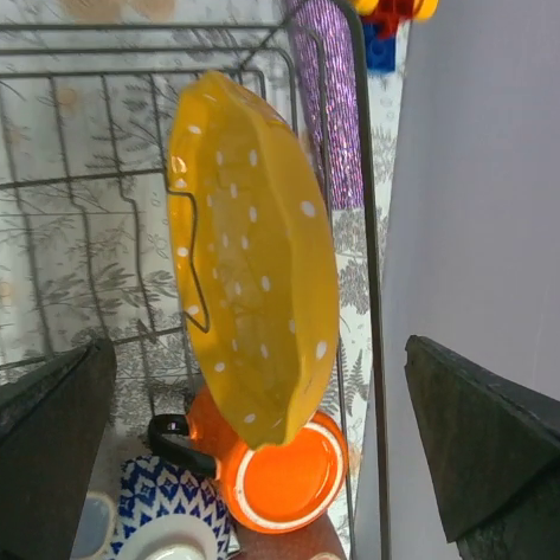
The forward offset of the orange white-dotted scalloped plate located at [255, 264] from the gripper's fingertips along the approach axis is 6.3 cm.
